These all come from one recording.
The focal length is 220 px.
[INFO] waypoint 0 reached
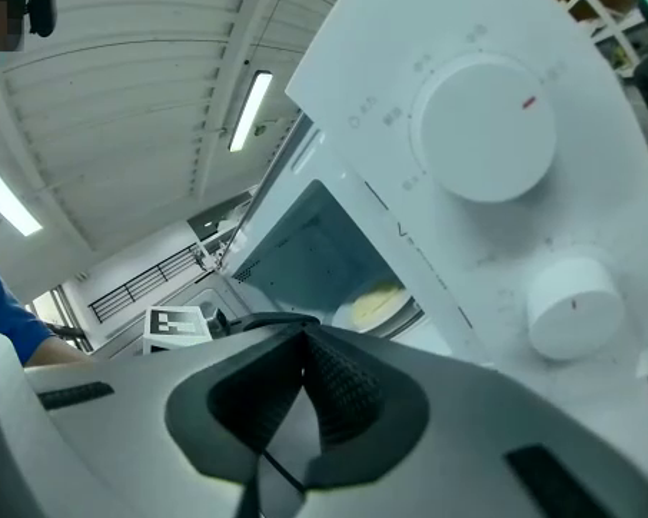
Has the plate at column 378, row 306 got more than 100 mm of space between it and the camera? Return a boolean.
True

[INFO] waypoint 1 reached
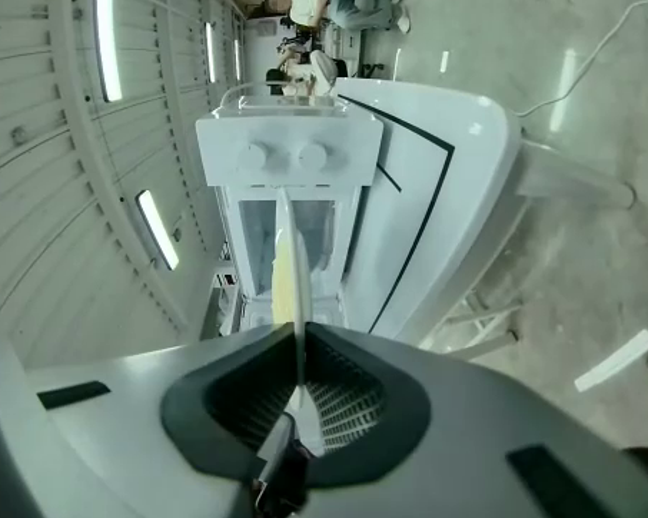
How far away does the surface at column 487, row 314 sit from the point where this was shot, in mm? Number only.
728

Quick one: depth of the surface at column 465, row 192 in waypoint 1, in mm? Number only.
153

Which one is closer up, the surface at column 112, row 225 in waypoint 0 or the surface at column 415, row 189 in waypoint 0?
surface at column 415, row 189 in waypoint 0

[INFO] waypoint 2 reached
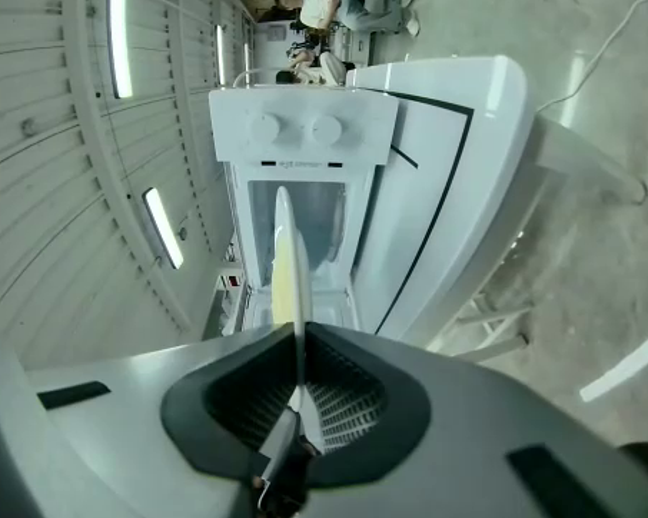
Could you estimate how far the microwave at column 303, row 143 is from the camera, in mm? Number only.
242

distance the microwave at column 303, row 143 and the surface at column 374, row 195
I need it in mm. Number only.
177

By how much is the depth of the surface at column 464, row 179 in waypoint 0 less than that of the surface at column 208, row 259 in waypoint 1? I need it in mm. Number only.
4089

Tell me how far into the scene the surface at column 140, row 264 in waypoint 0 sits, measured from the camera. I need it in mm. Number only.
3387

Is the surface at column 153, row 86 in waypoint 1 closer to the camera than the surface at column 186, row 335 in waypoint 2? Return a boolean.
True

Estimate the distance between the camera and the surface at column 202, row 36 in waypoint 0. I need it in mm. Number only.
1031

